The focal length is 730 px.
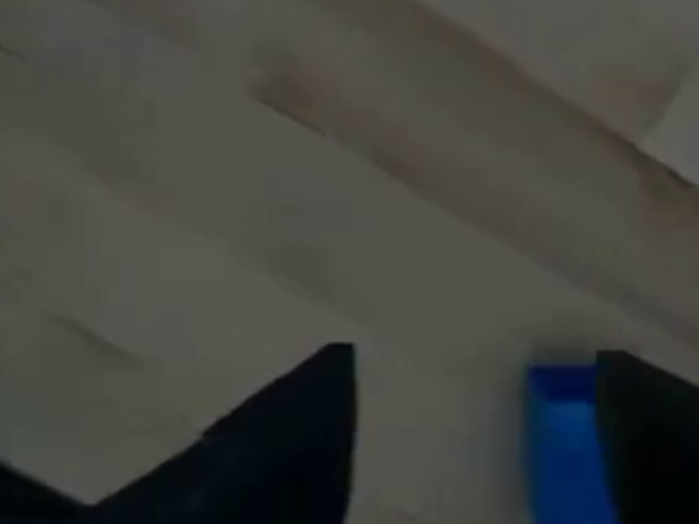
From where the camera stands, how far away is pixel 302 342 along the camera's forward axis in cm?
24.0

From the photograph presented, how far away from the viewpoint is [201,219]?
0.234 m

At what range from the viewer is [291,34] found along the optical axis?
21.9cm

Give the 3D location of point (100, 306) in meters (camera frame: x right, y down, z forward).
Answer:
(-0.080, 0.014, 0.243)

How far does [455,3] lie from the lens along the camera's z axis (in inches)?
8.38

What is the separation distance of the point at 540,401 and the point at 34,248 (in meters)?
0.165

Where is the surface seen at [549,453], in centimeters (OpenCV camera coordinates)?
(5.8, 5.6, 20.9)

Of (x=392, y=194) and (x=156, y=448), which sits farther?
(x=156, y=448)

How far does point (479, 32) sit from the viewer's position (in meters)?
0.214

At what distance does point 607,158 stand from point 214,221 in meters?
0.124

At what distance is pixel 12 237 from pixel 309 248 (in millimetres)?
95

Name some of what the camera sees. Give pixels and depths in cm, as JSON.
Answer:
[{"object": "small blue plastic brick", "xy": [572, 464], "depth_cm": 20.7}]

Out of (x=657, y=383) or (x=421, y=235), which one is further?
(x=421, y=235)

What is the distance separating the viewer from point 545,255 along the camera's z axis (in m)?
0.226

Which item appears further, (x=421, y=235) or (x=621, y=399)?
(x=421, y=235)

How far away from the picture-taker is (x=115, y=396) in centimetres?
24.9

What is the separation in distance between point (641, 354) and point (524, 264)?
1.93 inches

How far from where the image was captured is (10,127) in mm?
233
